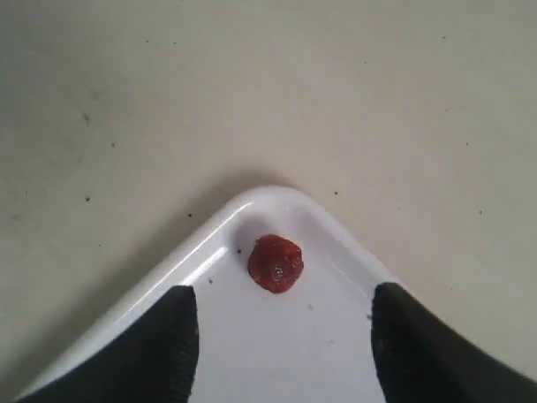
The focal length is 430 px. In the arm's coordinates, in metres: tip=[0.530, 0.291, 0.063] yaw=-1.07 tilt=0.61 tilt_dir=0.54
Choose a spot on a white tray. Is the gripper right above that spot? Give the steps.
White tray: at (285, 358)
Going straight down, the gripper lands at: (286, 313)
Gap right in the picture ~ 0.000 m
Gap up in the picture ~ -0.019 m
Picture right, in the arm's axes = (cos(yaw), sin(yaw)) = (cos(-1.07), sin(-1.07)) = (0.480, -0.877)
Picture up, in the arm's axes = (-sin(yaw), cos(yaw)) = (0.877, 0.480)
Move = gap right * picture right + gap up * picture up = 0.000 * (0.480, -0.877) + (-0.019) * (0.877, 0.480) = (-0.017, -0.009) m
New position = tip + move = (0.530, 0.291) + (-0.017, -0.009) = (0.513, 0.282) m
Length of the move = sqrt((-0.017)**2 + (-0.009)**2) = 0.019 m
Lined up (within 0.02 m)? 0.019 < 0.02, so yes
